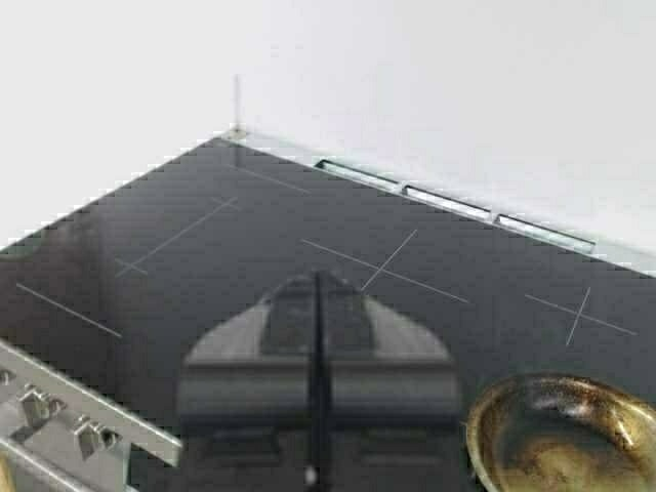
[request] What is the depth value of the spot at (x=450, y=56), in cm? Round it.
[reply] 90 cm
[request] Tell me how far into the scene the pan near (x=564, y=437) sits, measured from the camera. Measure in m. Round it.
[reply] 0.65 m
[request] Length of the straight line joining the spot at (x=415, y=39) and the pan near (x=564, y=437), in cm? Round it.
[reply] 54 cm
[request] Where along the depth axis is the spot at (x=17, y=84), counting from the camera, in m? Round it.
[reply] 1.17 m
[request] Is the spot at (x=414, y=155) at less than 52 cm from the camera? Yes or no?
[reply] no
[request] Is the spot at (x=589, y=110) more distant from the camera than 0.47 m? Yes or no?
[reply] yes
